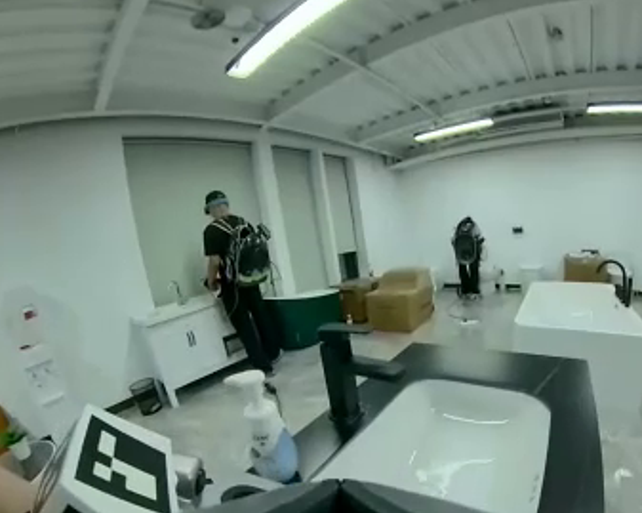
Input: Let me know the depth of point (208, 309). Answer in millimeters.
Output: 2661 mm
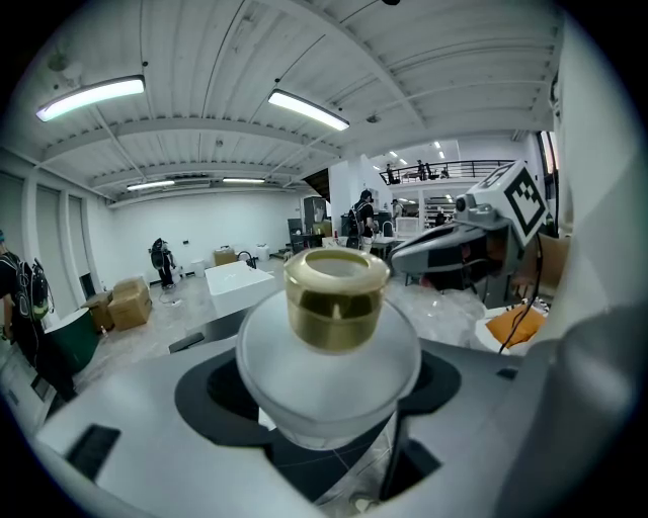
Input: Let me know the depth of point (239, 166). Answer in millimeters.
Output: 3354 mm
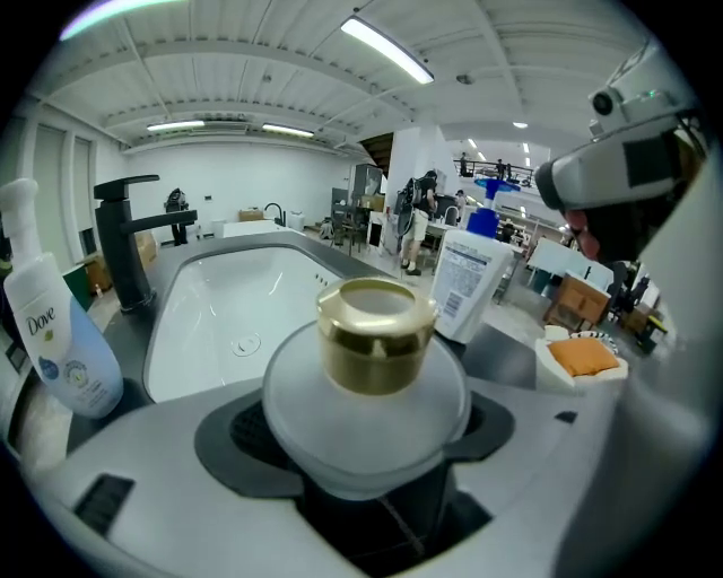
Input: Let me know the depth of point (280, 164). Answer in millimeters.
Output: 4085 mm
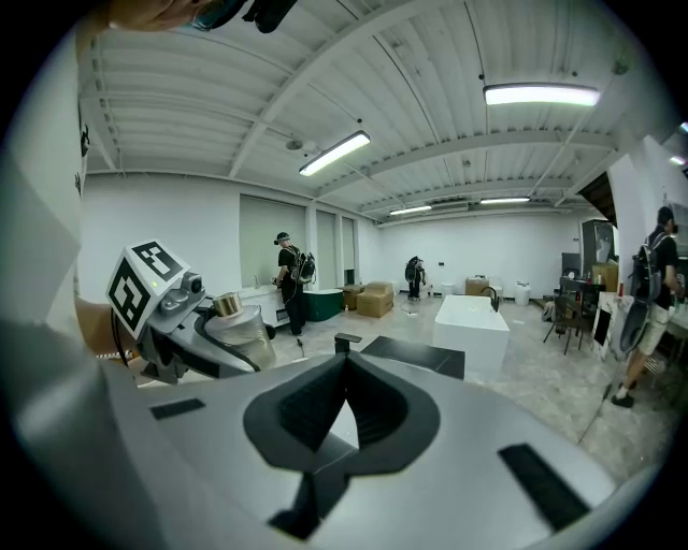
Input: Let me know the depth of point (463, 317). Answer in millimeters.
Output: 1614 mm
